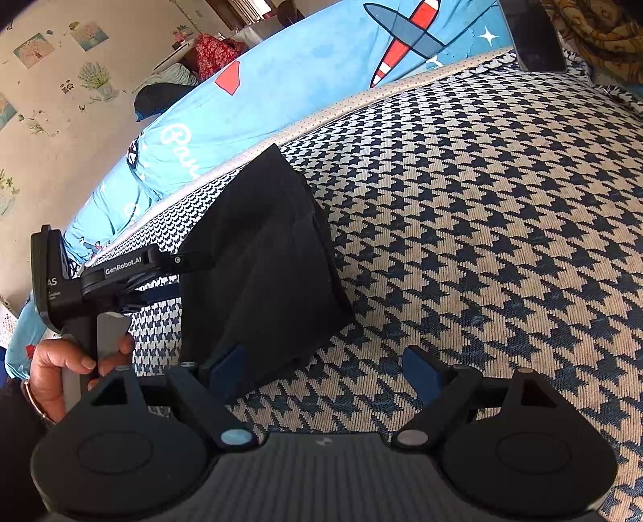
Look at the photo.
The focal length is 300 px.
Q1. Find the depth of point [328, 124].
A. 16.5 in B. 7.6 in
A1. A.

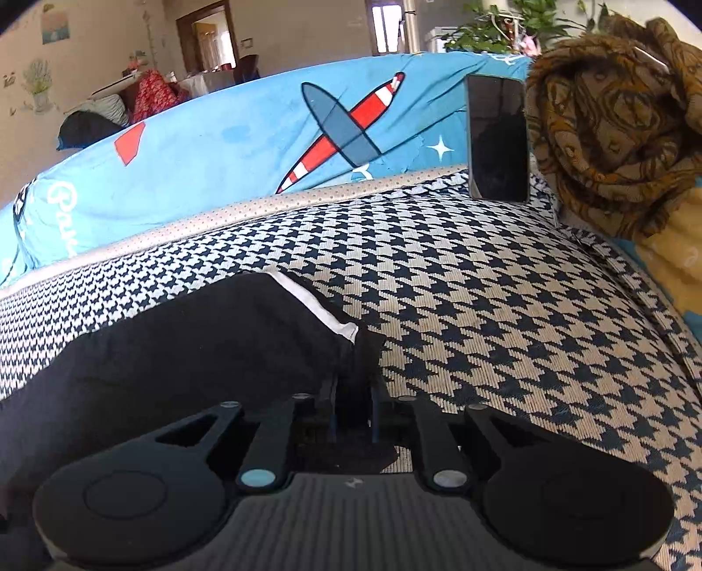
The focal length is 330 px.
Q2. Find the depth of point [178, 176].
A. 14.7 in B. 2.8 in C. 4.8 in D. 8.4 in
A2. A.

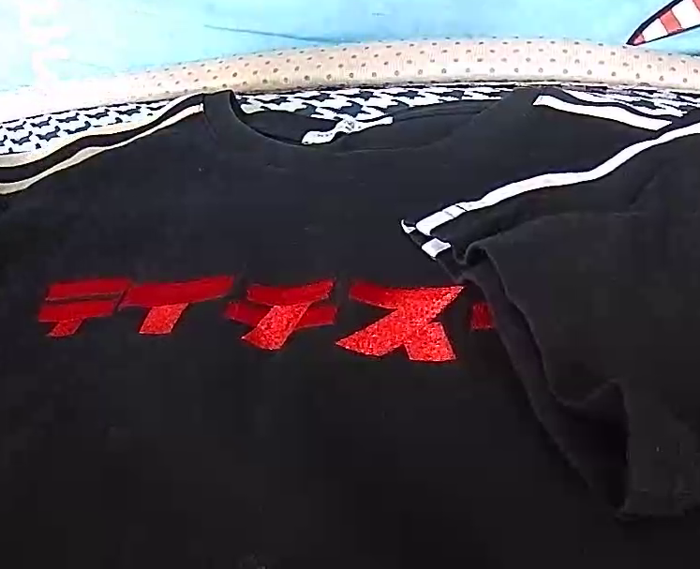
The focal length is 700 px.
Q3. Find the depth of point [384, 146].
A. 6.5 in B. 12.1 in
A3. B.

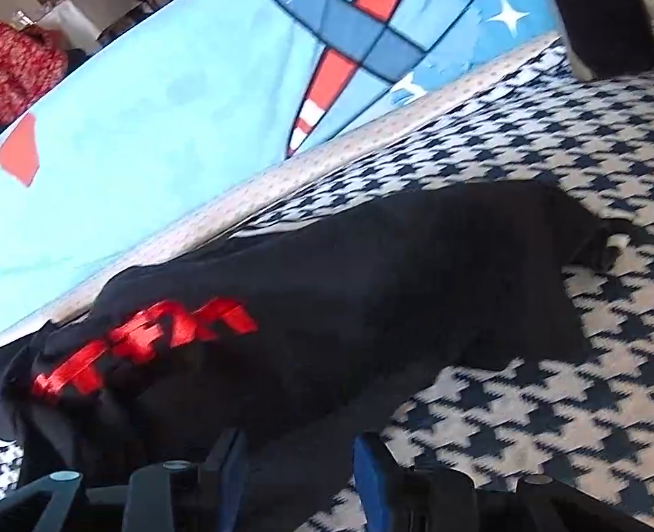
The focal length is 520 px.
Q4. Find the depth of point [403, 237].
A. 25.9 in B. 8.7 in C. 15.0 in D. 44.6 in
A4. B.

